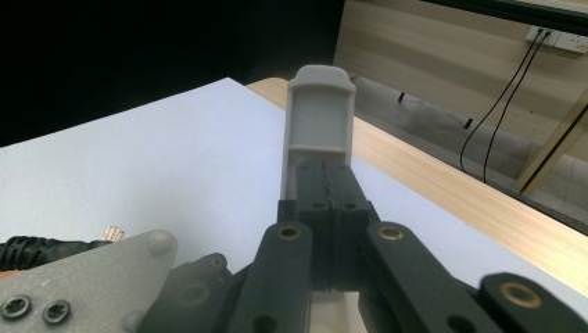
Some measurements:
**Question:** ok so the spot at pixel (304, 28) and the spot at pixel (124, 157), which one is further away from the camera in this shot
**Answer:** The spot at pixel (304, 28)

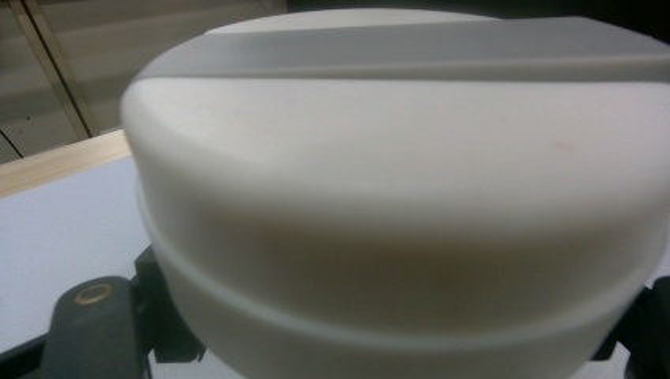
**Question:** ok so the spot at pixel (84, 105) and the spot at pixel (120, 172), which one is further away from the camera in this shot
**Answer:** The spot at pixel (84, 105)

